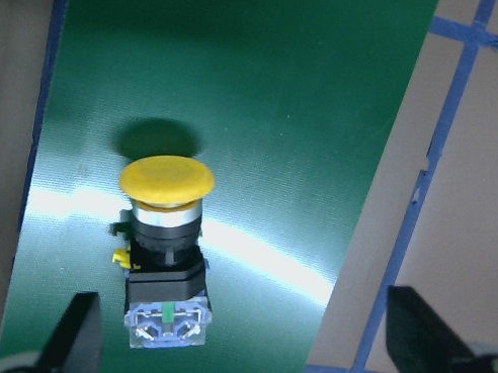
**What is the longest measurement of the yellow-capped button at column 164, row 181?**
38 mm.

**what depth is the yellow-capped button at column 164, row 181 at**
186 mm.

